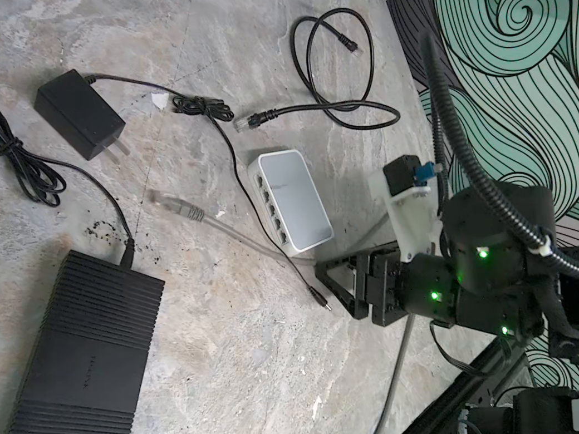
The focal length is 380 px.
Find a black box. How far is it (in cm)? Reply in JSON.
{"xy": [70, 105], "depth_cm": 27.2}
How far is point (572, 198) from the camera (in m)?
0.662
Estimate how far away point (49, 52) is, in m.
0.297
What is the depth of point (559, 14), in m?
0.626
